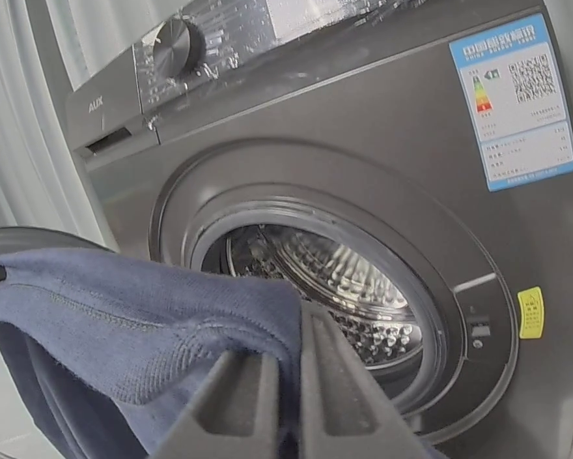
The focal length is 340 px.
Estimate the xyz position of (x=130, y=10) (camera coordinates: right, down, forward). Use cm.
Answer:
(-54.4, -70.9, 91.5)

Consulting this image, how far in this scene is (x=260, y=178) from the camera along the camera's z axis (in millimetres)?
329

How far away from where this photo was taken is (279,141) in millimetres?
293

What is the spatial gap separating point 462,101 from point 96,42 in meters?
1.315

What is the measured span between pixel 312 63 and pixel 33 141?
1.683m

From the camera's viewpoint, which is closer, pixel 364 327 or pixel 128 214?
pixel 128 214

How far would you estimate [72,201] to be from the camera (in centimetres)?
138.1

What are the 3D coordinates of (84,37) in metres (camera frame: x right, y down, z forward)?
(-0.798, -0.691, 1.034)

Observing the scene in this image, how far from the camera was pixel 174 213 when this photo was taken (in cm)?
42.1

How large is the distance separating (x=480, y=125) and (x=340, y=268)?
51.2cm

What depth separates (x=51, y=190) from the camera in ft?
4.746

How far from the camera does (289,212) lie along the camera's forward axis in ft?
1.064

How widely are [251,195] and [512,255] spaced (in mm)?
244

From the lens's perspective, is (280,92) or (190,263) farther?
(190,263)

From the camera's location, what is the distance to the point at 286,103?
0.865ft

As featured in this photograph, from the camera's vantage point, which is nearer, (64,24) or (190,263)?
(190,263)

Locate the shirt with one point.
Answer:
(137, 329)

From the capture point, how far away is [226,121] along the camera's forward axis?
0.300 metres
